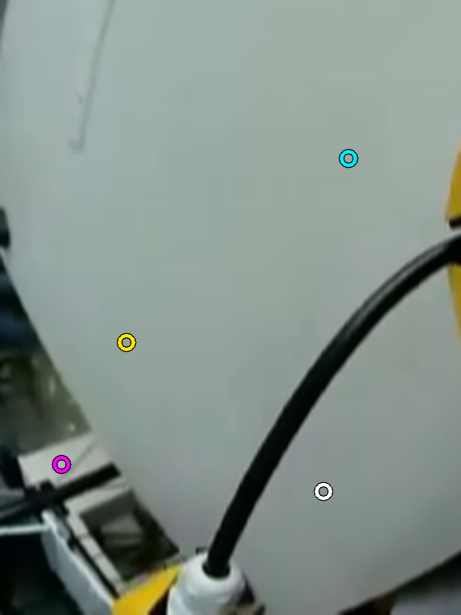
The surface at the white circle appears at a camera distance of 31.3 cm.
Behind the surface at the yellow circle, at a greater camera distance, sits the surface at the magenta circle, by 132.8 cm.
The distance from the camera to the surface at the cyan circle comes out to 22.9 cm.
